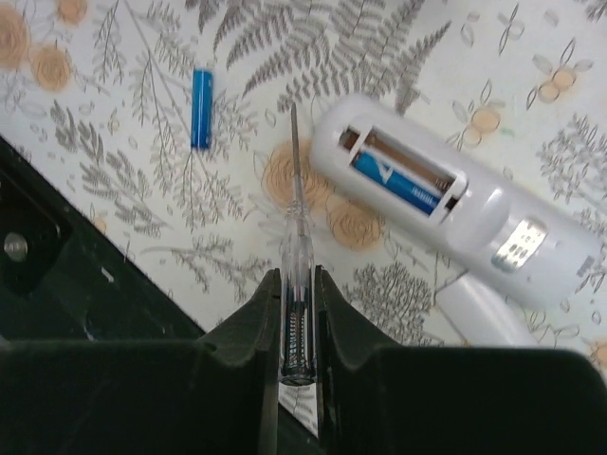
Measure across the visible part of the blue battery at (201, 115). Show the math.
Real size ~ 4.3 cm
Edges: (200, 149), (203, 69)
Apparent size = sqrt((203 - 200)**2 + (149 - 69)**2) = 80 px
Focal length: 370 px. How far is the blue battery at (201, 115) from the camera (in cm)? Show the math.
Distance from the camera = focal length * real size / apparent size = 370 * 4.3 / 80 = 19.9 cm
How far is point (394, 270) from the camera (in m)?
0.202
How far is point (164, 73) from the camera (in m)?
0.216
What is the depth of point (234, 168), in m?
0.214
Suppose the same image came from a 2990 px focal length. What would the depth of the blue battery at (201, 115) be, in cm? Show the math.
Distance from the camera = focal length * real size / apparent size = 2990 * 4.3 / 80 = 160.7 cm
